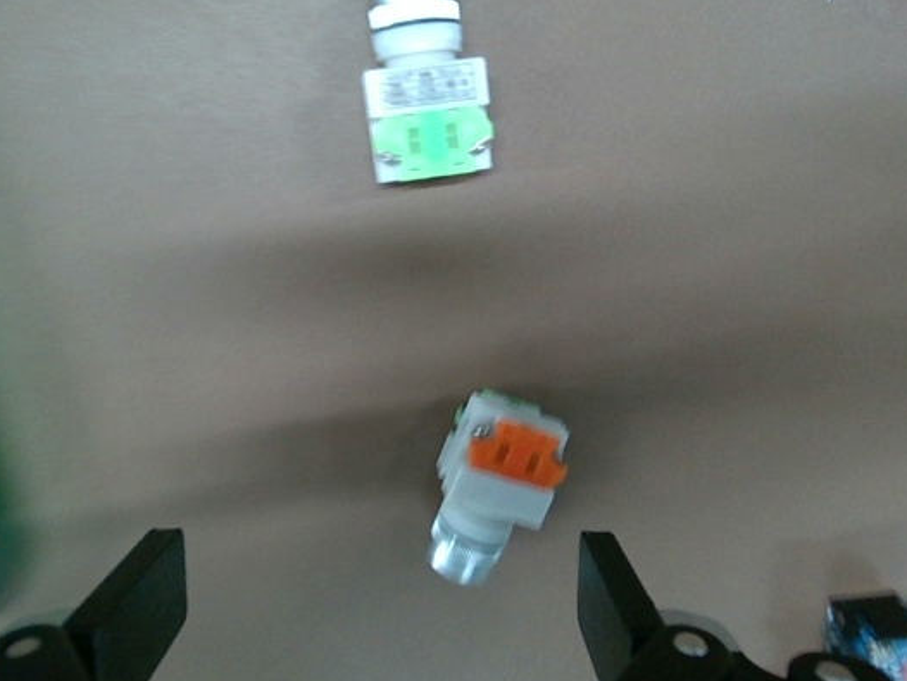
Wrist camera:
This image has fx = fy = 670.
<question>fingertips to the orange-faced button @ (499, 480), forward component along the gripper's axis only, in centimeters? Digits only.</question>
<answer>6.8</answer>
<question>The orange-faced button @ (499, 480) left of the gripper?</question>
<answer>no</answer>
